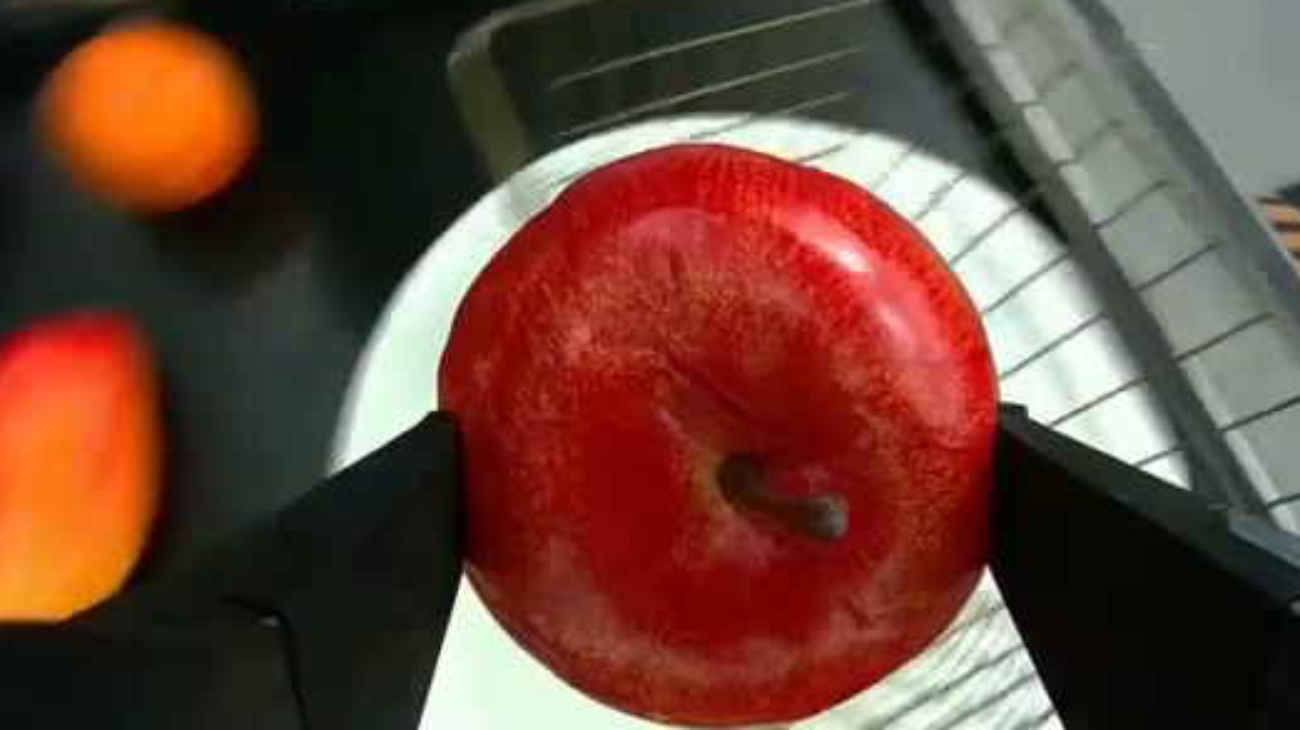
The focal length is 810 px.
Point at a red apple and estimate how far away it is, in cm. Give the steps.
Location: (715, 374)
Edges: (682, 149), (767, 720)
Size in pixels = sqrt((767 - 682)^2 + (720 - 149)^2) = 577 px
Actual size: about 7.1 cm
Distance = focal length * actual size / size in pixels = 810 * 7.1 / 577 = 10.0 cm
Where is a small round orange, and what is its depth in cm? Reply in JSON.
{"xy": [148, 110], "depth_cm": 31.5}
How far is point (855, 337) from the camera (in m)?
0.09
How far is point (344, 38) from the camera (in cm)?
40.6
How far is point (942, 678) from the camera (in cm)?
31.7
